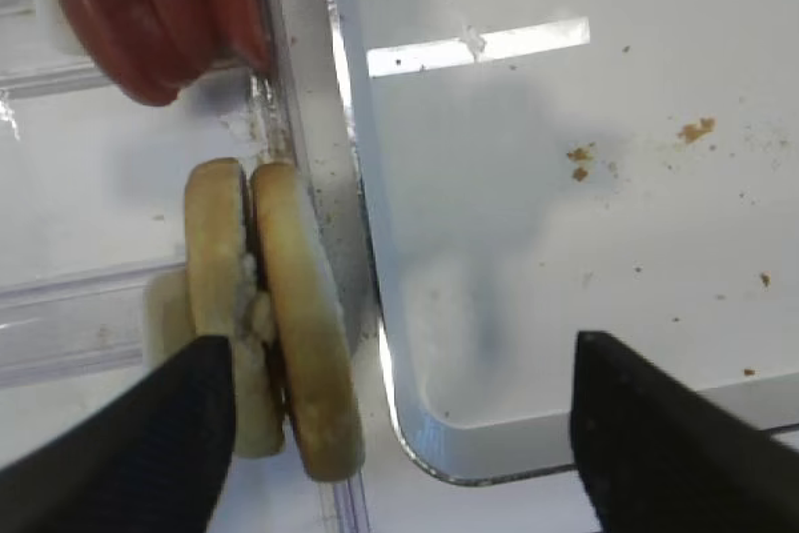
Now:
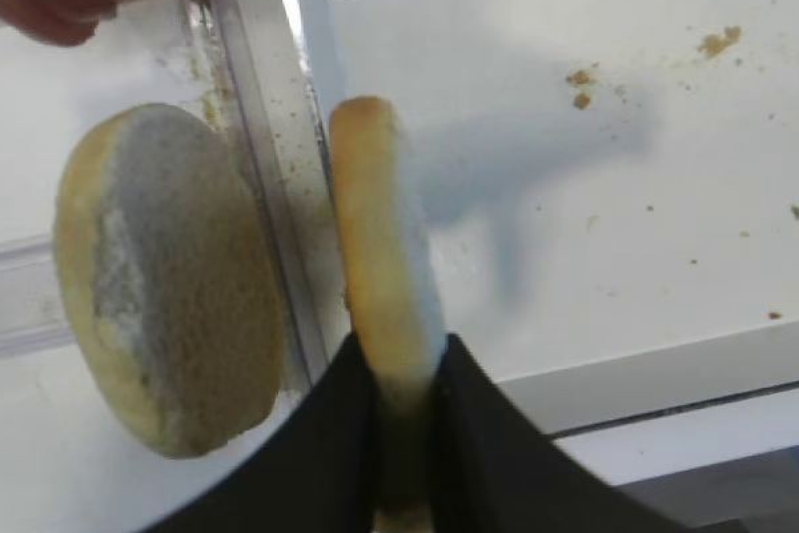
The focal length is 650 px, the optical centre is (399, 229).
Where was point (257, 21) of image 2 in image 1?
[309, 95]
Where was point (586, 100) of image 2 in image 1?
[584, 173]
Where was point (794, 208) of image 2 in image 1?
[763, 276]
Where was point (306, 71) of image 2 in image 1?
[352, 136]
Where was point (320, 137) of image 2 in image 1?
[360, 192]
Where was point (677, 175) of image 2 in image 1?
[661, 241]
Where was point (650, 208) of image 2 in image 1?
[638, 269]
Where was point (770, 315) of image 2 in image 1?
[745, 371]
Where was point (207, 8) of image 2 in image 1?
[268, 82]
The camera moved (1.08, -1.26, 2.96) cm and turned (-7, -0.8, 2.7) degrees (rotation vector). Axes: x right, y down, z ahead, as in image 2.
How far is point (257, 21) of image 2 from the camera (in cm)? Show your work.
Same point in image 1: (309, 95)
Lens distortion: small
Corrected for the turn = (309, 95) rotated by (7, 0.8, -2.7) degrees = (307, 14)
Parallax in x = 307 − 257 = 50 px
Pixels from centre = 307 − 399 = -92 px
Depth = (focal length × move right − pixels from centre × move ahead) / parallax = (650 × 1.08 − (-92) × 2.96) / 50 = (702 − (-272.32)) / 50 = 974.32 / 50 = 19.5 cm
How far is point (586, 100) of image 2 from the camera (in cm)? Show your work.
Same point in image 1: (584, 173)
Lens distortion: small
Corrected for the turn = (584, 173) rotated by (7, 0.8, -2.7) degrees = (593, 82)
Parallax in y = 82 − 100 = -18 px
Pixels from centre = 82 − 229 = -147 px
Depth = (focal length × move down − pixels from centre × move ahead) / parallax = (650 × (-1.26) − (-147) × 2.96) / (-18) = (-819 − (-435.12)) / (-18) = -383.88 / (-18) = 21.3 cm
